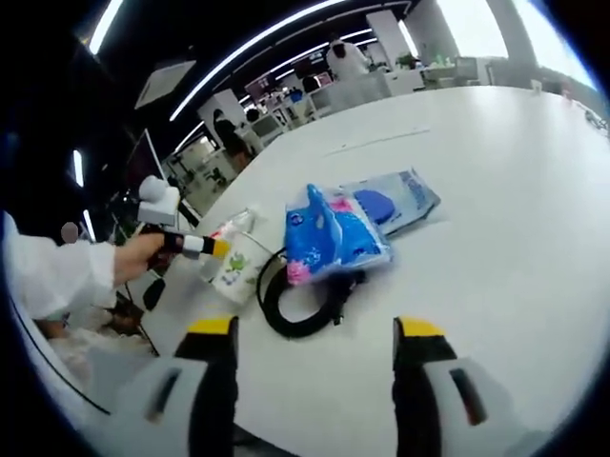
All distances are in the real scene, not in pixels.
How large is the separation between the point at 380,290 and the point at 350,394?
10.5 centimetres

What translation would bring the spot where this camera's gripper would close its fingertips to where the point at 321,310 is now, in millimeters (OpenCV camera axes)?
(-4, 22, 56)

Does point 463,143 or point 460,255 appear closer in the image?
point 460,255

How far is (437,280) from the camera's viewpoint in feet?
0.530

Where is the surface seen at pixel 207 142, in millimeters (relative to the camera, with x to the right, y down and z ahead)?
(-2869, -2417, 4443)

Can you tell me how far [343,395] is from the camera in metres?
0.125

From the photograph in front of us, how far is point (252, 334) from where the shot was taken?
0.697ft

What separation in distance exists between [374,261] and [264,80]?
151.99 inches

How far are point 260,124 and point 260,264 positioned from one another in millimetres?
2967

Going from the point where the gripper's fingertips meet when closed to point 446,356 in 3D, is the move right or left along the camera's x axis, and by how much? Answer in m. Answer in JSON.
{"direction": "right", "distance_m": 0.046}

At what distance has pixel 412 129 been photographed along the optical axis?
417mm

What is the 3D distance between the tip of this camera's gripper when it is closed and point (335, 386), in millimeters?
79

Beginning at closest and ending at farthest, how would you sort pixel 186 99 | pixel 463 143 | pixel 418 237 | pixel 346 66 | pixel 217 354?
pixel 217 354 → pixel 418 237 → pixel 463 143 → pixel 346 66 → pixel 186 99

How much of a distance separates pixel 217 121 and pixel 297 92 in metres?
2.863

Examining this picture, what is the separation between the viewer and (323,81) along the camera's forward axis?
259.6 cm

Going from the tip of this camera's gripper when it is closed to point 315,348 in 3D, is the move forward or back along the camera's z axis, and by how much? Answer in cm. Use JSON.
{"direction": "forward", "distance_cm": 4.2}

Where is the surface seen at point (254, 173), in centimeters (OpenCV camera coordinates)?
(-22.0, -21.7, 70.3)

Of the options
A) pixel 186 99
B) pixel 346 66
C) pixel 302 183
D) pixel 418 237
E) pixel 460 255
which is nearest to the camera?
pixel 460 255

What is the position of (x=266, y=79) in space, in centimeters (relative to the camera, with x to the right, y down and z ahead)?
(-84.5, -272.0, 272.5)

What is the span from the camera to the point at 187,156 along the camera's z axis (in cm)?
430.5

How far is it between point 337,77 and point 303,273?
2820mm

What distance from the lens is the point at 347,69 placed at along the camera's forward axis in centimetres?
188.7

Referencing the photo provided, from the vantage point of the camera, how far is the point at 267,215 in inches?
16.04

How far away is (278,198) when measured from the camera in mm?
443

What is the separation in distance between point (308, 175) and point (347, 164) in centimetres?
9.8

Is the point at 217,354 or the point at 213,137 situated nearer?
the point at 217,354
